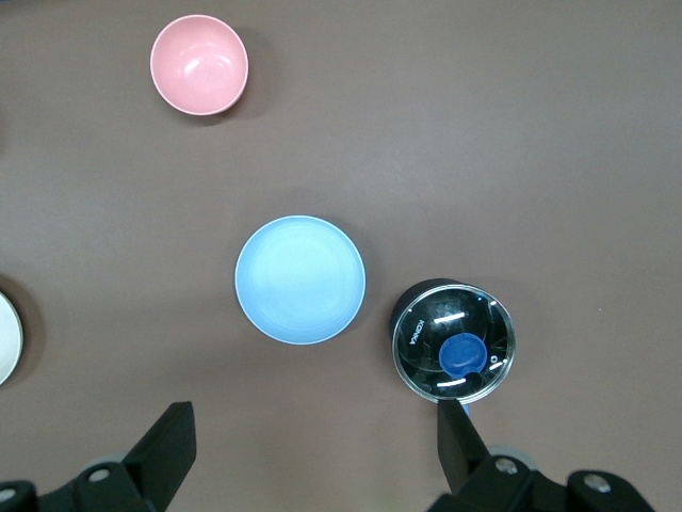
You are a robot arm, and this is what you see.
> Tell me: right or left, which way does the pink plate near x=197, y=63 have to move to be centred across the width of the photo?
Right.
> Relative to the light blue plate near x=299, y=274, how far left/right, up/down and forward/back is the pink plate near x=197, y=63, using the camera's directions? I need it in cm.
Left 15.1 cm, up 31.9 cm and back 3.6 cm.
> width of the light blue plate near x=299, y=274 more than 40 cm?
No.
